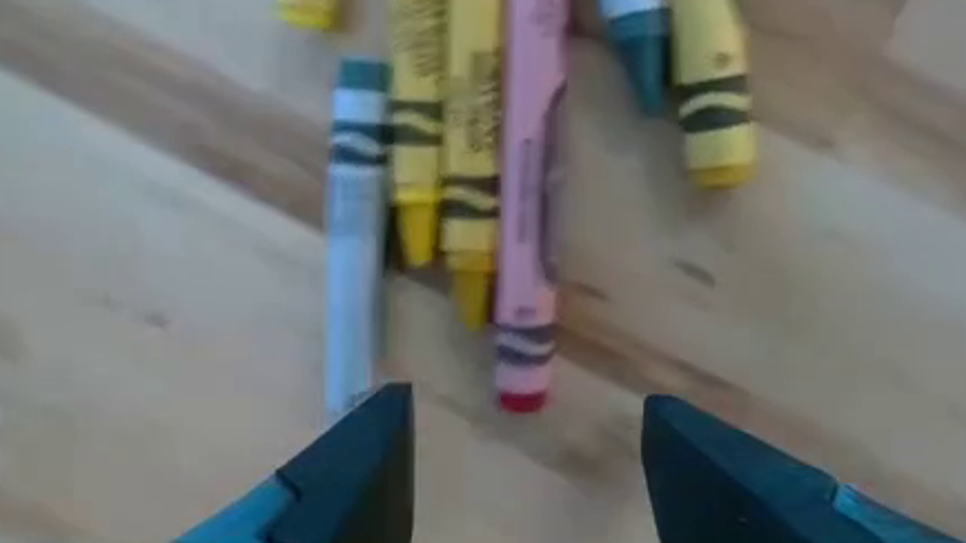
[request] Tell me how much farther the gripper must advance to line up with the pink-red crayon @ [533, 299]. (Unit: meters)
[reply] 0.007 meters forward.
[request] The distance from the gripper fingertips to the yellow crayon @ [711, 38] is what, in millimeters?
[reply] 58 millimeters away.
